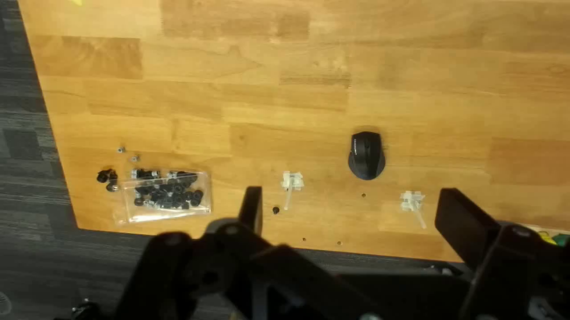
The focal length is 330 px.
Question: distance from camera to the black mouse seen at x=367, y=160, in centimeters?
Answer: 64.2 cm

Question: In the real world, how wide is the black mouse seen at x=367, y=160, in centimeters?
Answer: 6.7 cm

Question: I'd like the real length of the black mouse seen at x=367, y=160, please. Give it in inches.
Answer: 3.8 in

